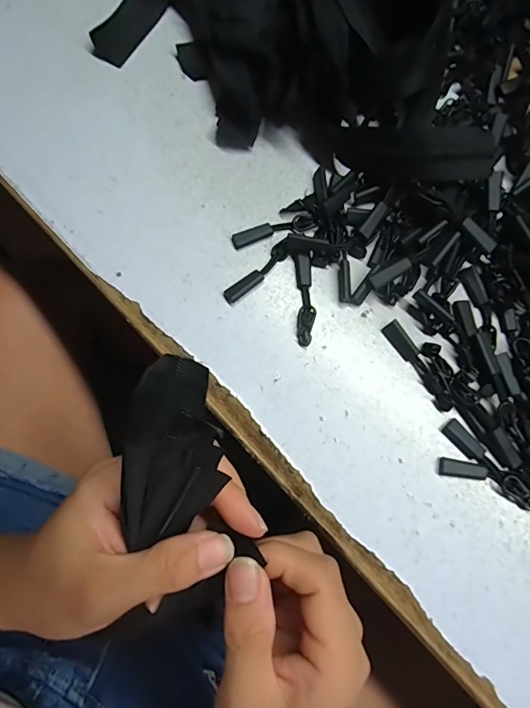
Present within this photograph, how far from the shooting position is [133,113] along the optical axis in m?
0.278

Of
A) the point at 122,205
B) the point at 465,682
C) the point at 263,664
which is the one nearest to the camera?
the point at 263,664

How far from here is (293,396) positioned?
0.240 metres

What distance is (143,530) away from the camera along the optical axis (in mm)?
170

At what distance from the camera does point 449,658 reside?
21.4 centimetres

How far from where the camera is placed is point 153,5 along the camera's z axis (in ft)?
0.964

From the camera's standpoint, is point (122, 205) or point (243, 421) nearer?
point (243, 421)

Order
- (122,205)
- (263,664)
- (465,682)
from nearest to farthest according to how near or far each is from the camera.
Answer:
(263,664) < (465,682) < (122,205)

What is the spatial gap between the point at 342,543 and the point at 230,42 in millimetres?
297

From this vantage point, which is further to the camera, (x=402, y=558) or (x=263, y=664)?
(x=402, y=558)

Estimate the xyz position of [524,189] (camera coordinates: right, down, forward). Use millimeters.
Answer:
(154, -98, 258)

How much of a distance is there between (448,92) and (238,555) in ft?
1.003

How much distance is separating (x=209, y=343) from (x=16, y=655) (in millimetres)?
232

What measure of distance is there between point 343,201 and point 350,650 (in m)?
0.222

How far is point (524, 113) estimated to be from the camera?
268 millimetres

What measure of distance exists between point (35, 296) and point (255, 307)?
0.827 feet

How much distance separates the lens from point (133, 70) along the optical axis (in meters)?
0.287

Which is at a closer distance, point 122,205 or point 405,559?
point 405,559

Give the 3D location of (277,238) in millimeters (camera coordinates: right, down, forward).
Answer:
(7, -69, 259)

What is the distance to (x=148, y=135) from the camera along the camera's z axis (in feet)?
0.901

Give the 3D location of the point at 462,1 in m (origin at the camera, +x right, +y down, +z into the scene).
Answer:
(0.130, -0.230, 0.284)

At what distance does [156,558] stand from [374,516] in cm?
11.4

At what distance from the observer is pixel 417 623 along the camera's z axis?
0.218 meters
